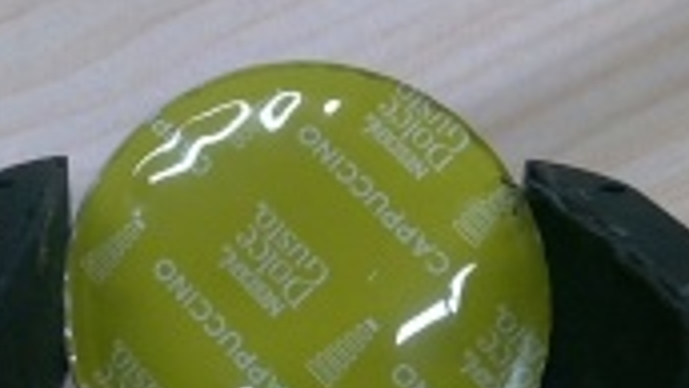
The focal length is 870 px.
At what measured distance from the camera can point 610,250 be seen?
0.271ft

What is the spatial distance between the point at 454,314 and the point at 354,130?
20 mm

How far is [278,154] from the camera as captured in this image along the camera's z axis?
0.084 m

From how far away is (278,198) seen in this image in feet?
0.274

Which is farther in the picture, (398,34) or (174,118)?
(398,34)

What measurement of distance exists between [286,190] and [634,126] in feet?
0.314

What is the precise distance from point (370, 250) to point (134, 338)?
0.078 ft

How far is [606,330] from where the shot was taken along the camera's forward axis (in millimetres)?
83

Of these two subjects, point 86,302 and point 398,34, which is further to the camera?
point 398,34

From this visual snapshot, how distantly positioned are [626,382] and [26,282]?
0.179 feet

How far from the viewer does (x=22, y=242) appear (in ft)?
0.253

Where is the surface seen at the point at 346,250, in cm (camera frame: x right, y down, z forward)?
(0.0, 0.5, 8.3)

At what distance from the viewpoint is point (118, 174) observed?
0.277ft

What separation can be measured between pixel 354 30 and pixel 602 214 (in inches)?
3.22

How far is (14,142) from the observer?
13.9cm

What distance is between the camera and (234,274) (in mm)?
82

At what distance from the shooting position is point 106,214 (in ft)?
0.273

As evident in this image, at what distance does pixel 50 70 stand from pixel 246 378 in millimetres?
87

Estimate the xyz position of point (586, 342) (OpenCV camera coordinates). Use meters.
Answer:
(0.023, 0.014, 0.087)

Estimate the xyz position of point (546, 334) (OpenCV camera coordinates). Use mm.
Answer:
(19, 13, 87)
